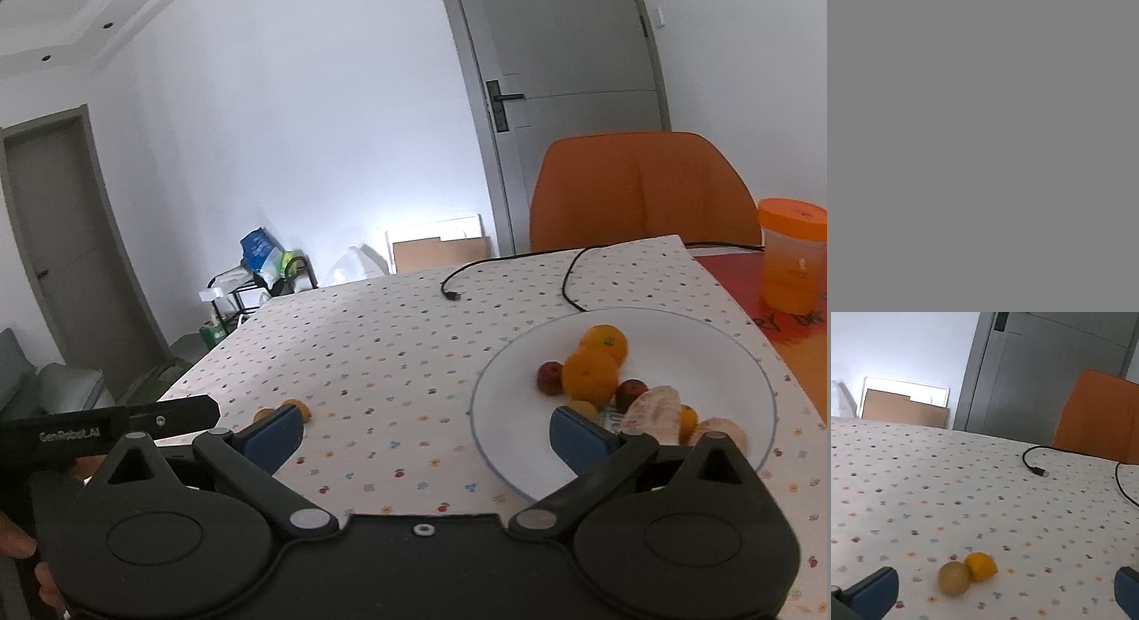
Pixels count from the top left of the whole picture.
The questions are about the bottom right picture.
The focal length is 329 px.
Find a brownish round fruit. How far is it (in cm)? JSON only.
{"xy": [953, 577], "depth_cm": 23.7}
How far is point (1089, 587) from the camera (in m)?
0.291
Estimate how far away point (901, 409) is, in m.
1.574
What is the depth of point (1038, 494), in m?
0.424
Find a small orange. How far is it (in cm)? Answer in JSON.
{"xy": [981, 566], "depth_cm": 26.0}
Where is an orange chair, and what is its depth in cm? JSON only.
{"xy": [1131, 436], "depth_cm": 82.7}
